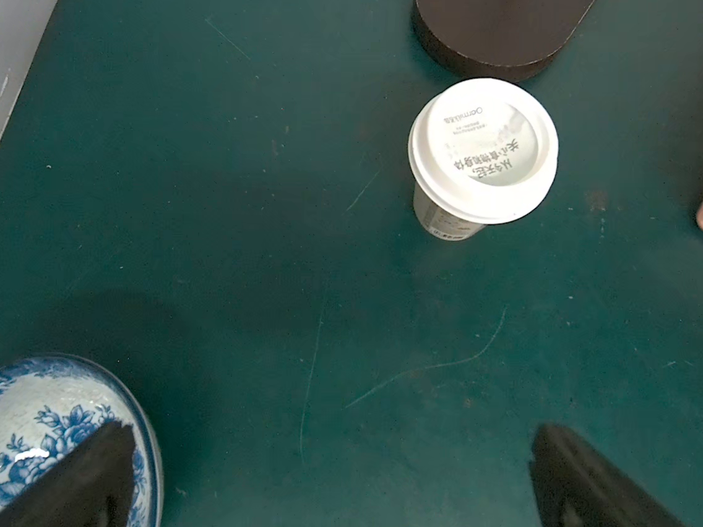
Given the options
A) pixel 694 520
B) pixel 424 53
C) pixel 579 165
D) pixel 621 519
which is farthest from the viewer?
pixel 424 53

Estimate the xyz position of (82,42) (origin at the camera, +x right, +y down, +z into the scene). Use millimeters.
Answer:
(-209, -160, 297)

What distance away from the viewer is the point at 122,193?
26.6 cm

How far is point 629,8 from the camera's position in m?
0.319

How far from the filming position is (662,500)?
232 mm

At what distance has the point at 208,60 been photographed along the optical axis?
296 mm

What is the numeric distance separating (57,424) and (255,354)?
0.104m

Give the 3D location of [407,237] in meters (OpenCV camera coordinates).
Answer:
(0.035, -0.017, 0.265)

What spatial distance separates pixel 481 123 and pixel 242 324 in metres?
0.169

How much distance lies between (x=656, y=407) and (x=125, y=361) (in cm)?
29.6

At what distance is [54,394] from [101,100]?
0.625 ft

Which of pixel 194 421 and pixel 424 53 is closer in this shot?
pixel 194 421

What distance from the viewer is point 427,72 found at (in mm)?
299

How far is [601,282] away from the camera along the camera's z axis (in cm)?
26.1

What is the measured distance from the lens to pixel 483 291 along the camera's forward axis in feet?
0.846

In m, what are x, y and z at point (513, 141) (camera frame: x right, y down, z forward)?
(0.079, -0.057, 0.203)

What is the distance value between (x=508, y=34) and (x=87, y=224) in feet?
1.029

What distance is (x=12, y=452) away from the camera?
21.2 cm

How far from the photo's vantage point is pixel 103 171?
27.0cm

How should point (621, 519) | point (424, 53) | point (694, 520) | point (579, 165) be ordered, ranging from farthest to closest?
point (424, 53), point (579, 165), point (694, 520), point (621, 519)

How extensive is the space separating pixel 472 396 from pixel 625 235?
138 mm

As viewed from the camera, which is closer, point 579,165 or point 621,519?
point 621,519
